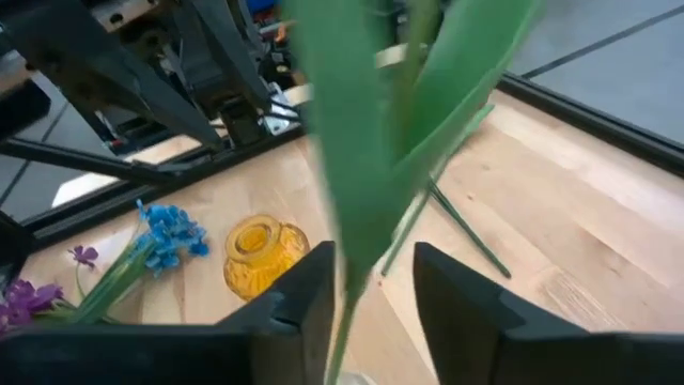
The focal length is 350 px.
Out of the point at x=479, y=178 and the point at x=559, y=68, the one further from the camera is the point at x=559, y=68.
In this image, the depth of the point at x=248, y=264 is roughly 10 inches.
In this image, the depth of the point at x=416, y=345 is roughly 11 inches.
